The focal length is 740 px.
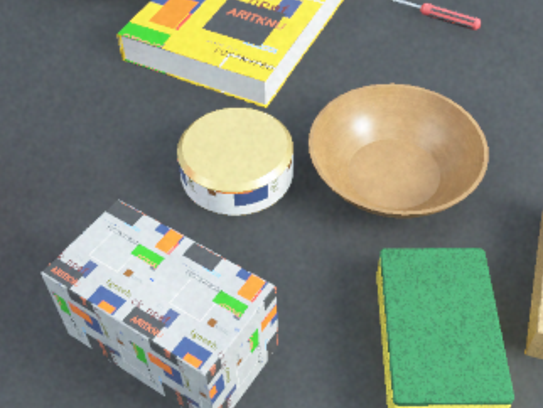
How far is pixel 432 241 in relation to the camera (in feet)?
1.725

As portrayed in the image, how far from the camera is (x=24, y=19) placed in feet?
2.289

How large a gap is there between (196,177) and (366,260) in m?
0.134

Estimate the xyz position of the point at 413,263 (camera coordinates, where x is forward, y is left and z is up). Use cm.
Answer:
(47.7, -9.3, -3.9)

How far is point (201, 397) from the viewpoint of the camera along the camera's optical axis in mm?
418

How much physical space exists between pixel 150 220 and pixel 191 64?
0.695 ft

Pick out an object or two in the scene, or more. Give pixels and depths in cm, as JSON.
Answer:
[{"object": "screwdriver", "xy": [446, 14], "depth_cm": 67.8}, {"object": "bowl", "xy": [398, 150], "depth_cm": 57.7}]

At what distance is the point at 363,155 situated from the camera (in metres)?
0.575

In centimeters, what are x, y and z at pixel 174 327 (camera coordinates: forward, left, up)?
(40.7, 5.2, -6.7)

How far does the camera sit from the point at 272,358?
18.62 inches

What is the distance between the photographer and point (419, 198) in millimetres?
546

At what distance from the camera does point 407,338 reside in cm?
44.4

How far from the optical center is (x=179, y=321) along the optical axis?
1.344ft
